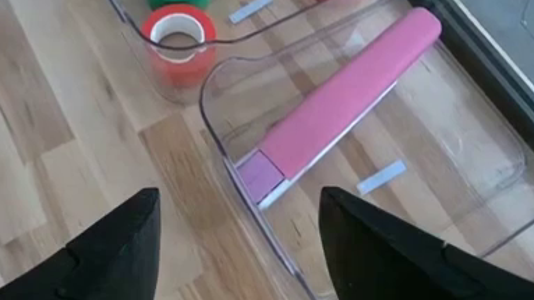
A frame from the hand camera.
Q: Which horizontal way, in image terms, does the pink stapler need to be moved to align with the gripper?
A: Left.
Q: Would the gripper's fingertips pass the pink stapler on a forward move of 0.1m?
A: No.
